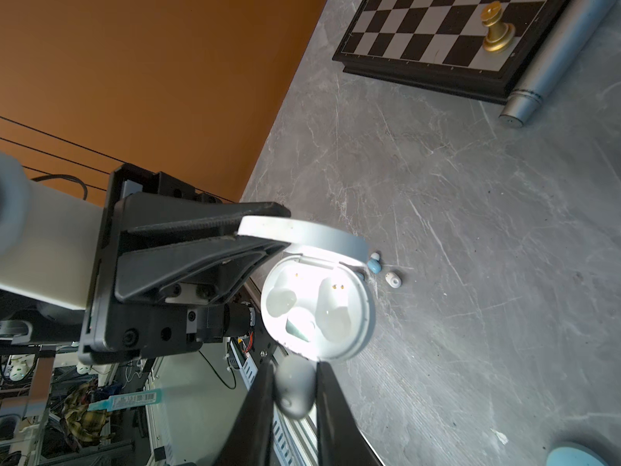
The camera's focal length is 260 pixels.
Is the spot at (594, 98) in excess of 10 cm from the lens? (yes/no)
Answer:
yes
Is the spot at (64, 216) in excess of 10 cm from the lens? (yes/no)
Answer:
yes
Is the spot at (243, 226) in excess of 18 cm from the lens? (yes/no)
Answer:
no
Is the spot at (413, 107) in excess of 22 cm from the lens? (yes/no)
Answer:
yes
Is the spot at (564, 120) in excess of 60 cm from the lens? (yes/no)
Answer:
no
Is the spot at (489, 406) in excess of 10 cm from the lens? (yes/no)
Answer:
yes
